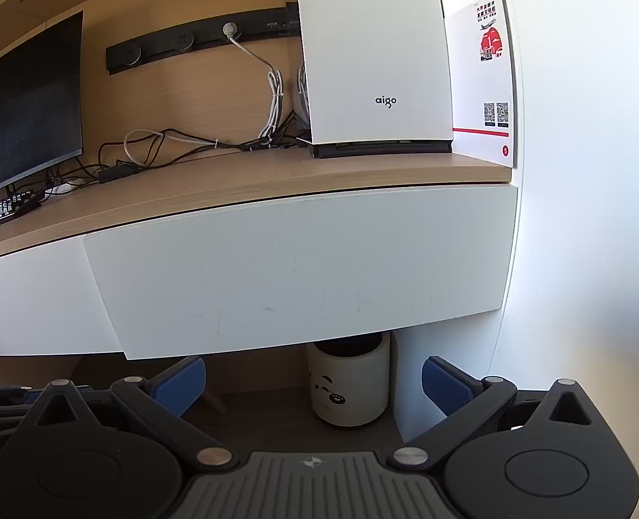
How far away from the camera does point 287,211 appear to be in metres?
0.316

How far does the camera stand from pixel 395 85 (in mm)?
418

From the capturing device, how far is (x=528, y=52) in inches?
9.53

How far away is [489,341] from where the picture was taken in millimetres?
427

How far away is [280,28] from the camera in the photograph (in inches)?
27.66

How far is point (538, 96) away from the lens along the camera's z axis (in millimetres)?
252

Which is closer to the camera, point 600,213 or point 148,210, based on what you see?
point 600,213

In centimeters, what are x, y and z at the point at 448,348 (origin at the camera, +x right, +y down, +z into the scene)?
(23.3, 15.9, 56.7)

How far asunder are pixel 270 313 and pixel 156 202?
164 mm

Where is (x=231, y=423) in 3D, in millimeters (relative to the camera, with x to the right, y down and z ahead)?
(-280, 516, 957)

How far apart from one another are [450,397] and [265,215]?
247 mm

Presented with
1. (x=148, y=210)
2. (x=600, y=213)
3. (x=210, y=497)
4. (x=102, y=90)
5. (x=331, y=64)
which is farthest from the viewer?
(x=102, y=90)

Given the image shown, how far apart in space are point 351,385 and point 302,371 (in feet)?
0.874

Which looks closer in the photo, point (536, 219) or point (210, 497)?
point (210, 497)

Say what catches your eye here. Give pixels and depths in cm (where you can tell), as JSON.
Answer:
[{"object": "monitor", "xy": [14, 108]}, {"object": "white computer case", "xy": [376, 68], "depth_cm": 40.6}]

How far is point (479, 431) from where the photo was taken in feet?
0.209

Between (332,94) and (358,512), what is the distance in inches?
17.91

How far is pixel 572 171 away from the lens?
0.763 ft
